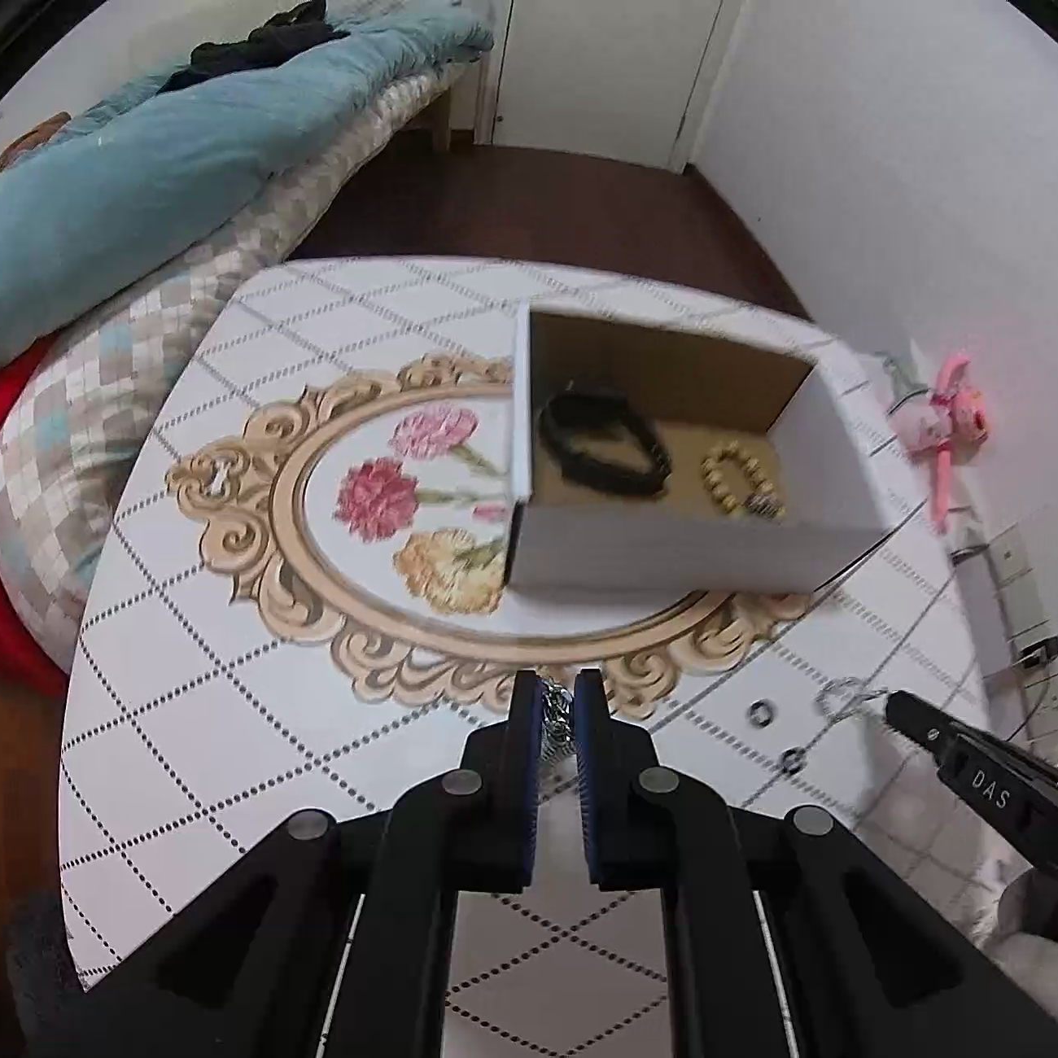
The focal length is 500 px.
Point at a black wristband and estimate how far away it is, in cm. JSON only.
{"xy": [574, 409], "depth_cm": 26.0}
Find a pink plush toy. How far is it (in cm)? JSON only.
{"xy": [940, 420], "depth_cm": 63.0}
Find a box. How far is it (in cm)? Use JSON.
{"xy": [701, 387], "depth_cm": 26.9}
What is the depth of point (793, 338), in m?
0.378
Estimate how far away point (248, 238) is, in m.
0.349
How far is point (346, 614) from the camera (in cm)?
20.9
